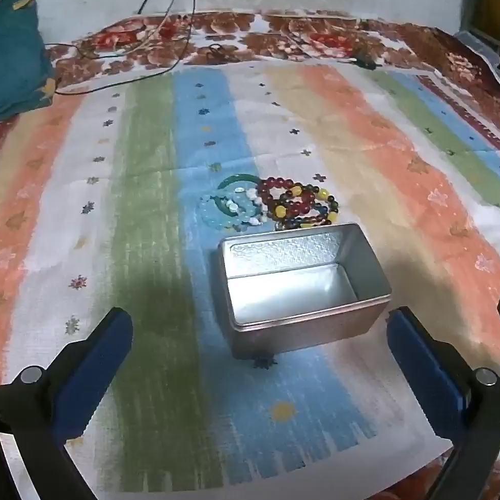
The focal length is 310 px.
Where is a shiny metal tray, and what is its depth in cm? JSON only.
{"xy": [306, 286], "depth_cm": 32.4}
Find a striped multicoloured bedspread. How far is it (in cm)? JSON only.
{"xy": [69, 213], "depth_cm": 36.9}
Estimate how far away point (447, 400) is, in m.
0.062
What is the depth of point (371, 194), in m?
0.428
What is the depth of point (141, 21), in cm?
81.5
